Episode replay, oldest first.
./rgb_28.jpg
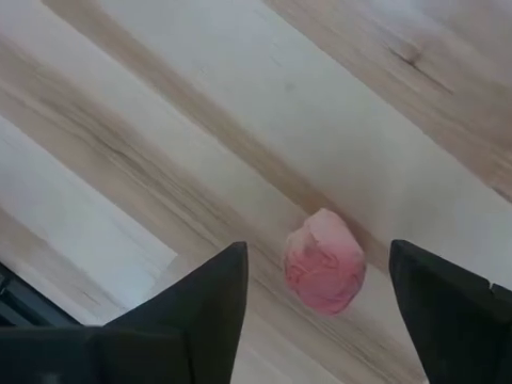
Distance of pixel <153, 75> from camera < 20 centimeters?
yes

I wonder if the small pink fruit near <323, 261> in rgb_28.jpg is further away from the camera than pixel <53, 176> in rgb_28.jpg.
no

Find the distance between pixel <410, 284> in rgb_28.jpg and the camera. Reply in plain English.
The camera is separated from pixel <410, 284> in rgb_28.jpg by 8.7 centimeters.

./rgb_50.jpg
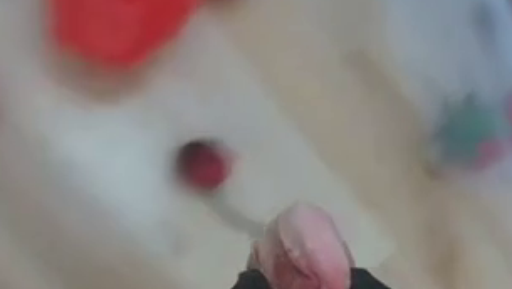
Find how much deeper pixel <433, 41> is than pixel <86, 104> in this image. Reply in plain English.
Along the viewing axis, pixel <433, 41> lies beyond pixel <86, 104> by 7.9 centimeters.

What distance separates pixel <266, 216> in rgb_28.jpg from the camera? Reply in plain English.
Pixel <266, 216> in rgb_28.jpg has a depth from the camera of 11.8 centimeters.

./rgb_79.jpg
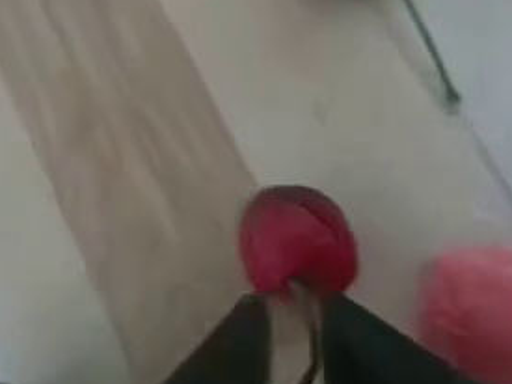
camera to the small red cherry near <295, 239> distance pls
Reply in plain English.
Seen from the camera, the small red cherry near <295, 239> lies at a depth of 11.2 centimeters.

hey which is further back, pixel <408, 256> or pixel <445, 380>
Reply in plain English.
Between pixel <408, 256> and pixel <445, 380>, the greater distance from the camera belongs to pixel <408, 256>.

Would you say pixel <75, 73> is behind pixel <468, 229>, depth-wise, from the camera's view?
yes

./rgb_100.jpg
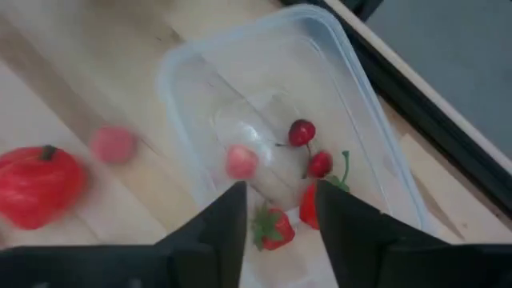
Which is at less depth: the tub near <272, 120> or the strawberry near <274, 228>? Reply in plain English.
Of the tub near <272, 120> and the strawberry near <274, 228>, nearest the camera position is the strawberry.

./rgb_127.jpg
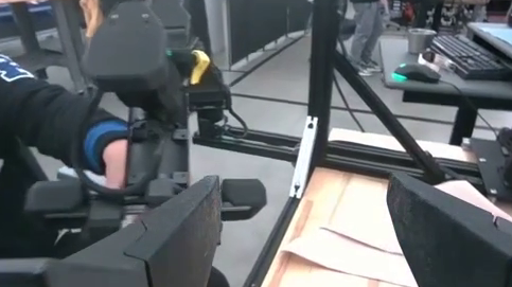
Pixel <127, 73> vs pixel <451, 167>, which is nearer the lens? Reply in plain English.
Checking pixel <127, 73> against pixel <451, 167>, the one with less depth is pixel <127, 73>.

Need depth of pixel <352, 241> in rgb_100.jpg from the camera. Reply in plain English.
Pixel <352, 241> in rgb_100.jpg has a depth from the camera of 7.2 centimeters.

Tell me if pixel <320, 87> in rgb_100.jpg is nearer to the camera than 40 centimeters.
yes

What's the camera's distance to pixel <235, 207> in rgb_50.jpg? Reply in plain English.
The z-distance from the camera to pixel <235, 207> in rgb_50.jpg is 24.2 centimeters.

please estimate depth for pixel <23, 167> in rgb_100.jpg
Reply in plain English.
Along the camera's viewing axis, pixel <23, 167> in rgb_100.jpg is 17.5 centimeters out.

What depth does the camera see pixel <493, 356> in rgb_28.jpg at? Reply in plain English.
Pixel <493, 356> in rgb_28.jpg appears at a camera distance of 5.7 centimeters.

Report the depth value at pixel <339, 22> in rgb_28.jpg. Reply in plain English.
The image puts pixel <339, 22> in rgb_28.jpg at a depth of 10.0 centimeters.

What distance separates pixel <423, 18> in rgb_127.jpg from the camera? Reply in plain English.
The image puts pixel <423, 18> in rgb_127.jpg at a depth of 325.6 centimeters.

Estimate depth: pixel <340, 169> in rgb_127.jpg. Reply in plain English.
The camera sees pixel <340, 169> in rgb_127.jpg at a depth of 67.0 centimeters.

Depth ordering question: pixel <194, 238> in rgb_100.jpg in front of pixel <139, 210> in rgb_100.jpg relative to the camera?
yes

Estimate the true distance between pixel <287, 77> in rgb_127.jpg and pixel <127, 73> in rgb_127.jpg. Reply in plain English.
Measured point to point, pixel <287, 77> in rgb_127.jpg and pixel <127, 73> in rgb_127.jpg are 365.5 centimeters apart.

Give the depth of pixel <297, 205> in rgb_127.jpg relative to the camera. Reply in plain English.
Pixel <297, 205> in rgb_127.jpg has a depth from the camera of 58.4 centimeters.

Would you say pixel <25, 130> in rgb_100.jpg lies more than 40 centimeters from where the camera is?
no

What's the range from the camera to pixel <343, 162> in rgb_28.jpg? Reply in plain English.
Pixel <343, 162> in rgb_28.jpg has a depth from the camera of 10.8 centimeters.

